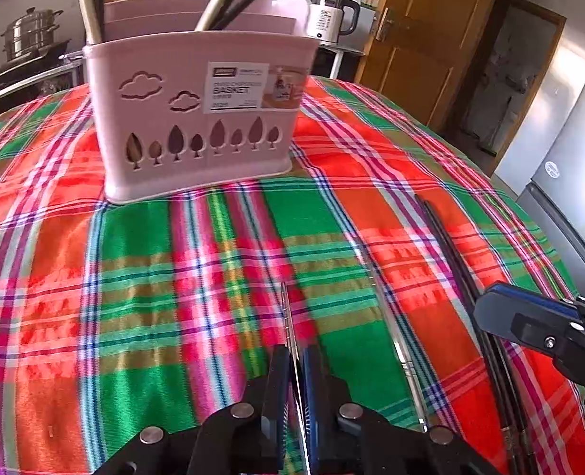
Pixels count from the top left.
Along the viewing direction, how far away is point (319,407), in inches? 2.9 inches
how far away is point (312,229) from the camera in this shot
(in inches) 7.3 inches
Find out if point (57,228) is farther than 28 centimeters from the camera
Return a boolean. false
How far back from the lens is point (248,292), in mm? 142 millimeters
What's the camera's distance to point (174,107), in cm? 15.4 centimeters
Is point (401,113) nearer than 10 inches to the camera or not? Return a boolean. false
